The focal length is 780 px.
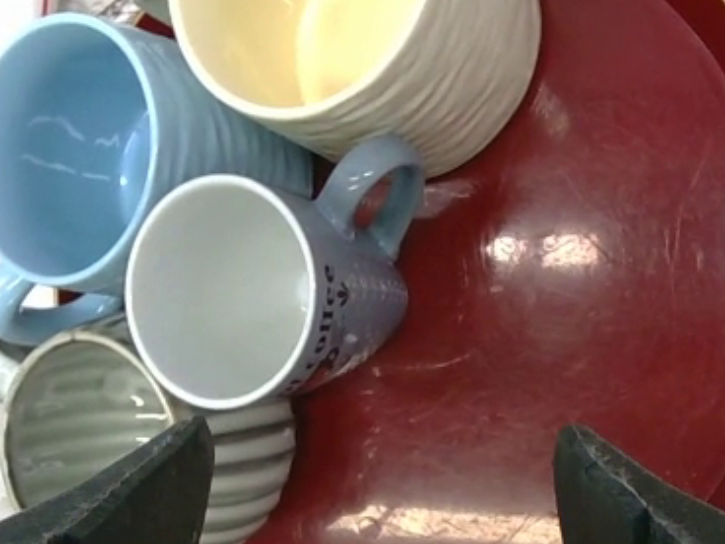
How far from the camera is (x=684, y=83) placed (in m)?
0.256

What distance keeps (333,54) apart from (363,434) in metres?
0.150

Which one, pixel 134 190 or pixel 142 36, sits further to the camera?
pixel 134 190

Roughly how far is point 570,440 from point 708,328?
14.2 cm

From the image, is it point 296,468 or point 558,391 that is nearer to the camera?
point 558,391

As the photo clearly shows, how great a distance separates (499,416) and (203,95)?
0.152 m

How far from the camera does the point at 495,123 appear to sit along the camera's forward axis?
0.272 meters

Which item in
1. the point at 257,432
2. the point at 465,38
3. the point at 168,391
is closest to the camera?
the point at 465,38

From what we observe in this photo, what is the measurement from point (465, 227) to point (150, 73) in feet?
0.394

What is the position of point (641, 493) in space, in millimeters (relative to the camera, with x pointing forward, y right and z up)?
(99, 37, -30)

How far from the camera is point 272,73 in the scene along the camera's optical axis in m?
0.278

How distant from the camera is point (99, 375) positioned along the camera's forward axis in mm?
301

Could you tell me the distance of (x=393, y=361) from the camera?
301mm

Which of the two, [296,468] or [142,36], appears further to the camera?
[296,468]

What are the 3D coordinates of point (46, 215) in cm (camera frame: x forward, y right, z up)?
(30.0, -11.9, 2.1)

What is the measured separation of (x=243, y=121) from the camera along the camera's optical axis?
27.7 cm

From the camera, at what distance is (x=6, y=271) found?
0.290 meters

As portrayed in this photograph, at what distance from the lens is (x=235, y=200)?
23.4 cm

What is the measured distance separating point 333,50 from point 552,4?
85 mm

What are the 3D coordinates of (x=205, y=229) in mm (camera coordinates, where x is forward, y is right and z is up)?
(243, -48, 13)

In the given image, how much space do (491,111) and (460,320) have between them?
0.077 meters

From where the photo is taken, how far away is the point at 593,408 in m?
0.265

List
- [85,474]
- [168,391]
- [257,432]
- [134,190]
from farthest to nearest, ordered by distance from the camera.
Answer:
[134,190]
[85,474]
[257,432]
[168,391]
